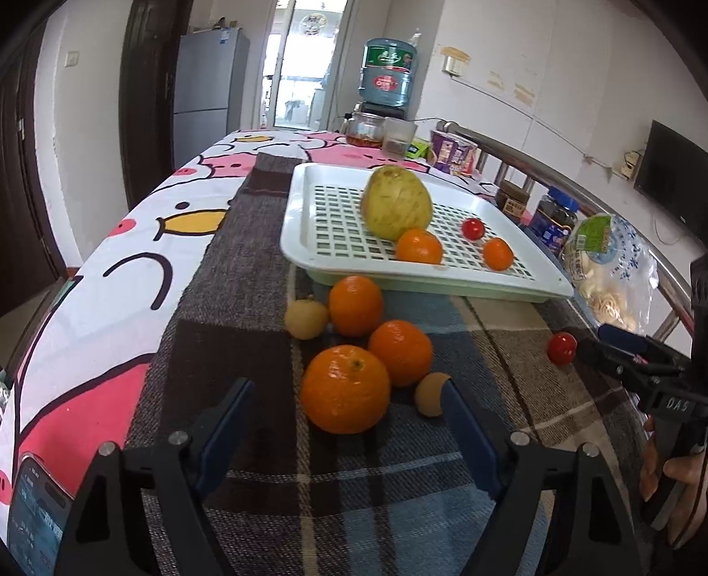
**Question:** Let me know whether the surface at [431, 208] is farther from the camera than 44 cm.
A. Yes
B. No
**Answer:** B

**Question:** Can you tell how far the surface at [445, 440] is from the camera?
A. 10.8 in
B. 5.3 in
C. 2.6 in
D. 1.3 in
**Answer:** B

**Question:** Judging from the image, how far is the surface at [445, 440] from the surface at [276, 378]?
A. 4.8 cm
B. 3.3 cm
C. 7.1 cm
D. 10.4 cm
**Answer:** D

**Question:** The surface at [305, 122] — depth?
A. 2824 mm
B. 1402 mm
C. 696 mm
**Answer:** A

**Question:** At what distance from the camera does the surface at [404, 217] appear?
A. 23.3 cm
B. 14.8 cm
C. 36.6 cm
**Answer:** A

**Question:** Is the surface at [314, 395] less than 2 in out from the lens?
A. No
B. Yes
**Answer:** A

